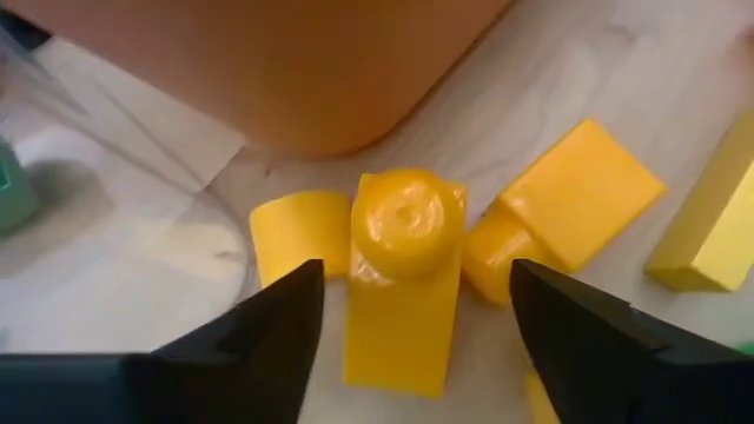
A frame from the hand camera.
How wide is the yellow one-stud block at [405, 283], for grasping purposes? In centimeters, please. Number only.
3.0
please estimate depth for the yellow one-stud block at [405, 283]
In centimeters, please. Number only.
10.0
